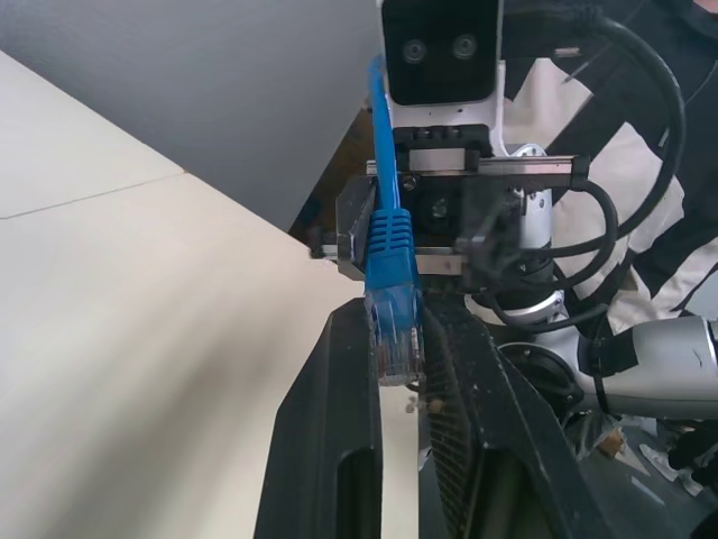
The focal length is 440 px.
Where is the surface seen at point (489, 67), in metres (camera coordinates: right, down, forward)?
(0.044, -0.069, 0.148)

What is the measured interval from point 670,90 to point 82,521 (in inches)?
12.07

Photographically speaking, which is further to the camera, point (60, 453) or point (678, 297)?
point (678, 297)

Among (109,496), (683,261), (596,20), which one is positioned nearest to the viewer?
(596,20)

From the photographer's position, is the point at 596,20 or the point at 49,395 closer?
the point at 596,20

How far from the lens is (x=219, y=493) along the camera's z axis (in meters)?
0.258

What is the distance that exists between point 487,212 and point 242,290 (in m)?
0.336

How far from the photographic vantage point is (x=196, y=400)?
0.997 feet

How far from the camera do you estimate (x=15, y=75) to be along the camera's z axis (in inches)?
21.11

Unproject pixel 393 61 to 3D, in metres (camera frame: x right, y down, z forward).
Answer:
(0.012, -0.073, 0.153)

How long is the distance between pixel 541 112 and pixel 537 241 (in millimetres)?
474

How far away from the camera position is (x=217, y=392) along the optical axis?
0.321 meters

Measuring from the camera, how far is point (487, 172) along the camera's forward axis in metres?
0.157

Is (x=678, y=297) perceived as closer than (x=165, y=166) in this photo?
No

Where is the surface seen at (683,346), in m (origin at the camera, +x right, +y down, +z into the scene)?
(0.216, 0.050, 0.290)

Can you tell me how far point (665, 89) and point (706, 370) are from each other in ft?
0.699

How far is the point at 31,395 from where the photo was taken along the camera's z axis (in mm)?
241

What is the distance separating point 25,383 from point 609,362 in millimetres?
371

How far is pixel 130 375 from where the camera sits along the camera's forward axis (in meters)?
0.289

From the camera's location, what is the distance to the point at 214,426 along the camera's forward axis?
29.5 centimetres

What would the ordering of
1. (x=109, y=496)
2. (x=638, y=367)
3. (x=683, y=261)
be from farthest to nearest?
(x=683, y=261) → (x=638, y=367) → (x=109, y=496)

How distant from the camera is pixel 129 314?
0.332 meters

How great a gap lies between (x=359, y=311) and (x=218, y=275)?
377mm
